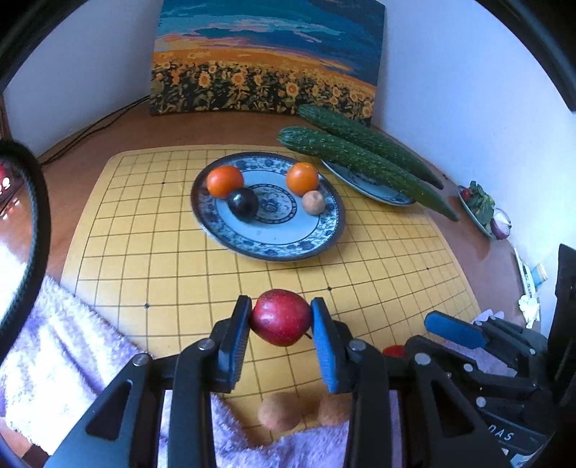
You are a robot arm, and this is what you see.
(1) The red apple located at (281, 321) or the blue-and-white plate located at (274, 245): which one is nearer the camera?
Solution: The red apple.
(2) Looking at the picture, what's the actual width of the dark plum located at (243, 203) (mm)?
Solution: 24mm.
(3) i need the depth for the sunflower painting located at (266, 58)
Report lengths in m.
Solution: 0.304m.
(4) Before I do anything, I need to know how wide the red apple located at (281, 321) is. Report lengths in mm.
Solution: 30mm.
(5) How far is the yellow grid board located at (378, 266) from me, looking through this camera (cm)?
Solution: 20.1cm.
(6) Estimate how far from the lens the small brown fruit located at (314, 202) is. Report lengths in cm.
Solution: 20.0cm.
